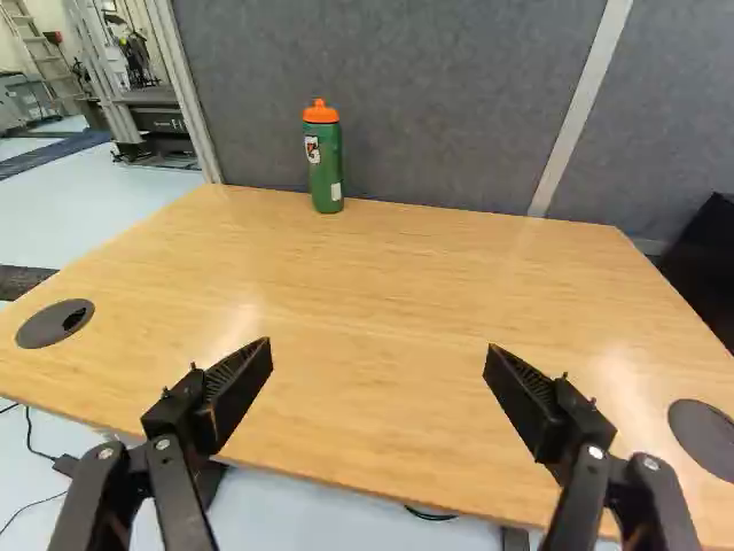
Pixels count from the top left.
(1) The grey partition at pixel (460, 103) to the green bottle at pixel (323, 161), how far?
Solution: 0.306 meters.
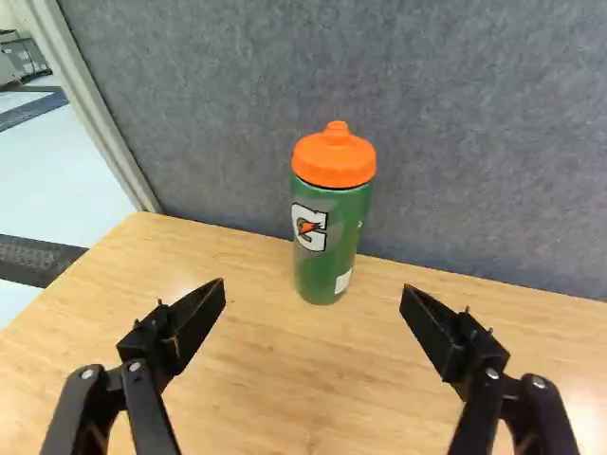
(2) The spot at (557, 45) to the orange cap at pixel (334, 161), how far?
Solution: 0.213 meters.
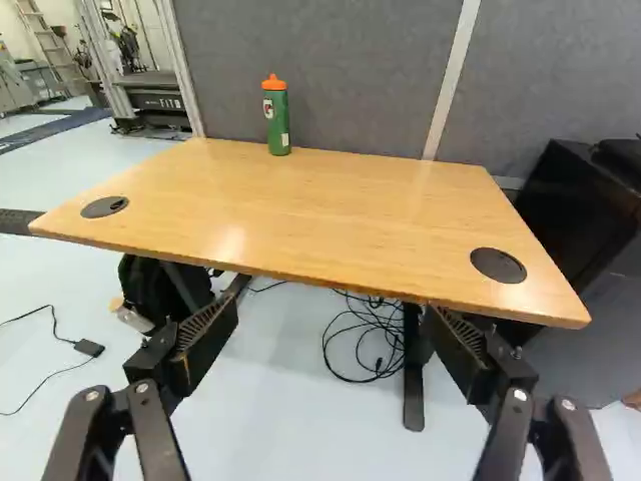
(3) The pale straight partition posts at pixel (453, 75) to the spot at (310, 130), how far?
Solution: 0.458 meters.
